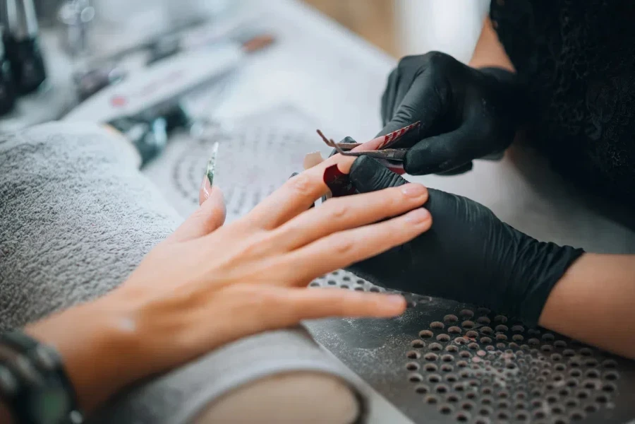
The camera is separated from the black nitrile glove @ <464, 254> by 65 cm.
